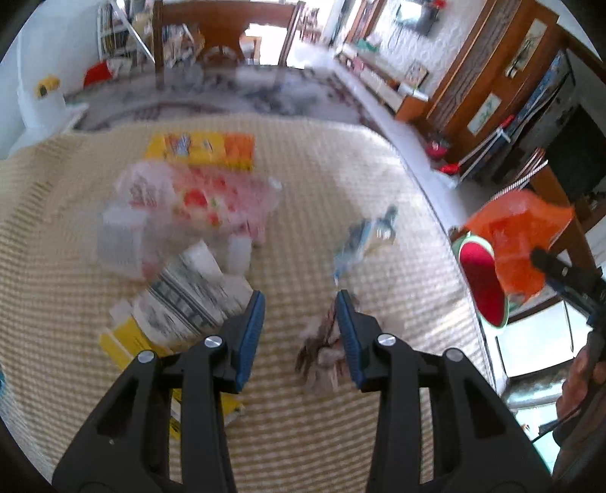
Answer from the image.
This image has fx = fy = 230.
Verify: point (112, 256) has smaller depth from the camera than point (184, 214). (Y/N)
Y
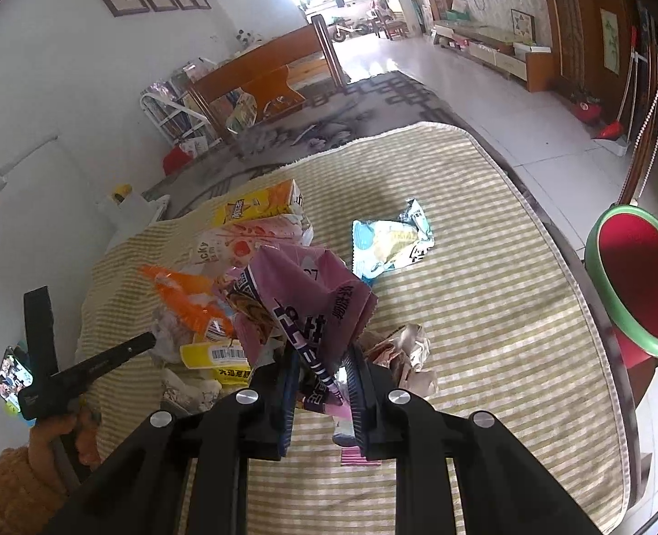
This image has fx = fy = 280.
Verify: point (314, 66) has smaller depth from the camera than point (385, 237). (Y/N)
N
